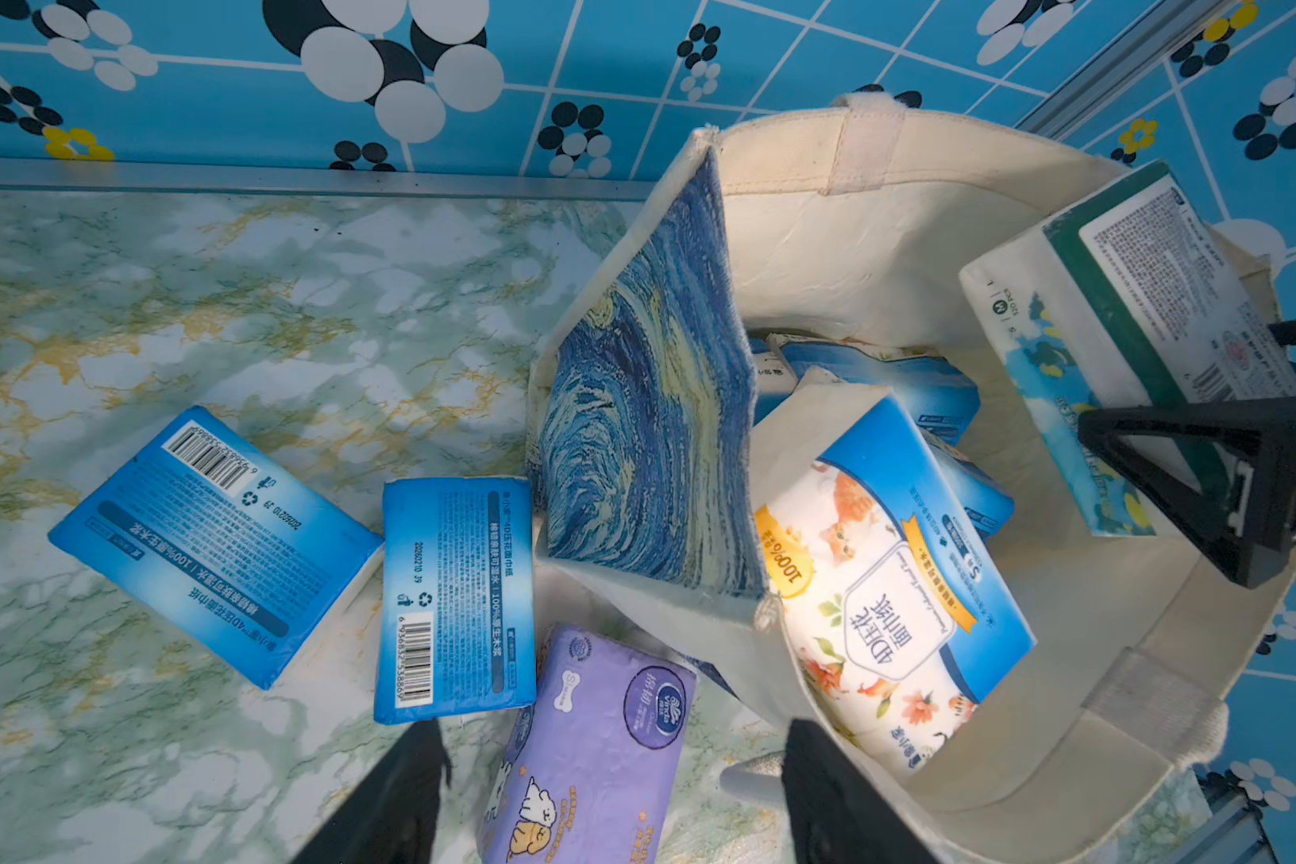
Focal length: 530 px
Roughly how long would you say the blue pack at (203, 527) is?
about 13.0 centimetres
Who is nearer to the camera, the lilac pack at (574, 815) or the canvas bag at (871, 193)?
the canvas bag
